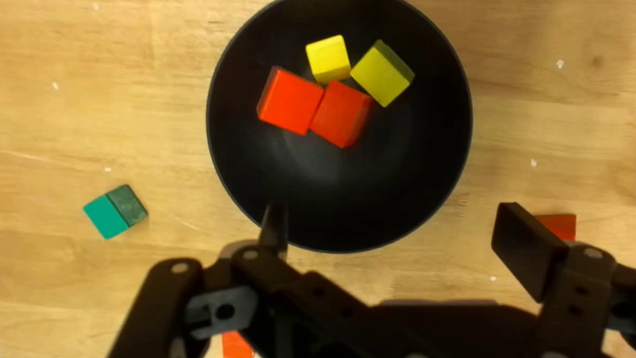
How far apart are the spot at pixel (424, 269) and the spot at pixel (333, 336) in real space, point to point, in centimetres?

28.2 centimetres

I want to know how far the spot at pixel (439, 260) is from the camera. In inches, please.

13.3 inches

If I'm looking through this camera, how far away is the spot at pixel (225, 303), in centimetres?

11.2 centimetres

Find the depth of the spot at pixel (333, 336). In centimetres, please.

7.8 centimetres

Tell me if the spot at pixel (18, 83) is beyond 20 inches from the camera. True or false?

false

